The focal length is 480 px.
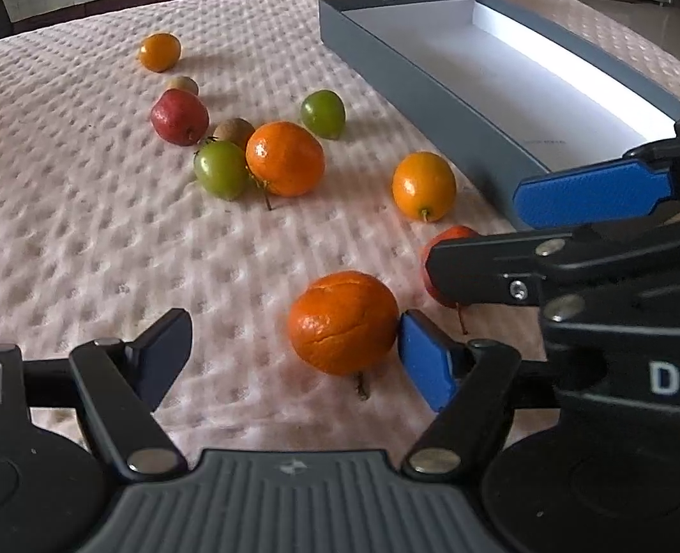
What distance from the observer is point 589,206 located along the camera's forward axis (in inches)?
5.46

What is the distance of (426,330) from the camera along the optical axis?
131 millimetres

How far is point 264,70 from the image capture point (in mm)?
346

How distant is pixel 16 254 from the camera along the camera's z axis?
20.6 centimetres

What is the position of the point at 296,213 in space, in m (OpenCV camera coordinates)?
(-0.021, -0.031, 0.235)

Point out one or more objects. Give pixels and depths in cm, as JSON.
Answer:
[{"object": "wrinkled orange", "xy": [343, 321], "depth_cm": 15.1}]

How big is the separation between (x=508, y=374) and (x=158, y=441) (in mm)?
67

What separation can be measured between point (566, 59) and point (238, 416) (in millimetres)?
364

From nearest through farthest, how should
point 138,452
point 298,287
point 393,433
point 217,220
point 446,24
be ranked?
point 138,452
point 393,433
point 298,287
point 217,220
point 446,24

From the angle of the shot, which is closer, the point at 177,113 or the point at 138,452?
the point at 138,452

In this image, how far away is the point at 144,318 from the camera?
0.189 m

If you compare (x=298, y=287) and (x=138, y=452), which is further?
(x=298, y=287)

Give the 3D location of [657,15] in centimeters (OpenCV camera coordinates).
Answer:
(217.5, -159.1, 228.2)

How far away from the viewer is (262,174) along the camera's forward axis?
0.223 meters

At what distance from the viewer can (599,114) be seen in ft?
1.021

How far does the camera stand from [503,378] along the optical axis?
92 mm

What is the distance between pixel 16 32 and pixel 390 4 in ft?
5.965

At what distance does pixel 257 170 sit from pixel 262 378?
0.102 meters
